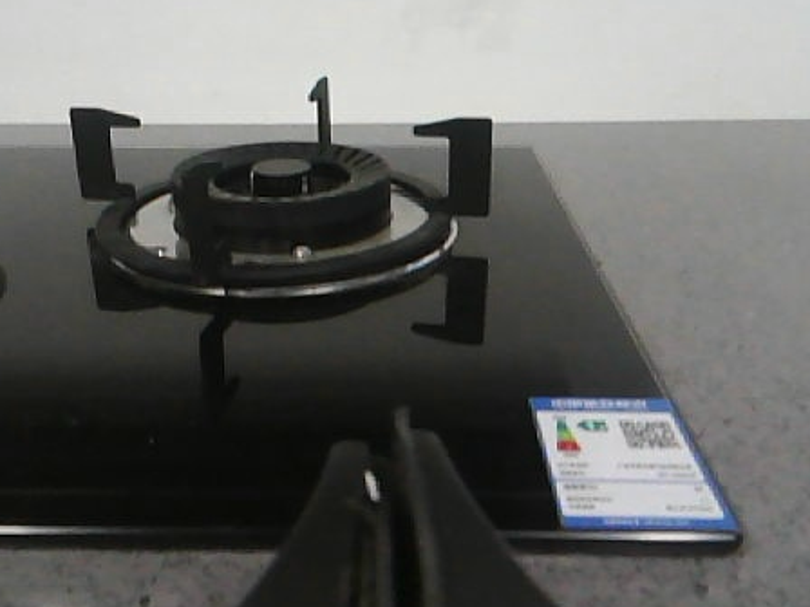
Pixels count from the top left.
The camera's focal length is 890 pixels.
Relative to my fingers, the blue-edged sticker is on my right.
